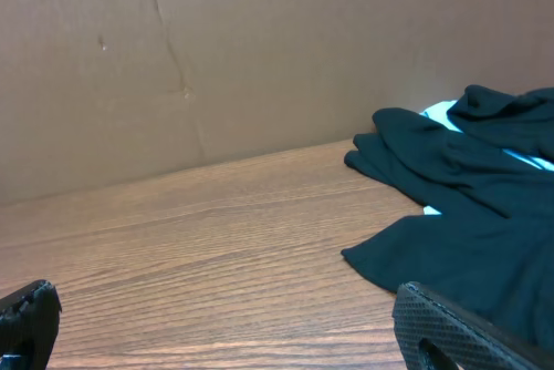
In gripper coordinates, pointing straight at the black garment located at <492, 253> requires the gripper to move down.
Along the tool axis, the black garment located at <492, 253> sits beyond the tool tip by 17.4 centimeters.
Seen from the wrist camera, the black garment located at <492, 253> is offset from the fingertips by 22.5 centimeters to the right.
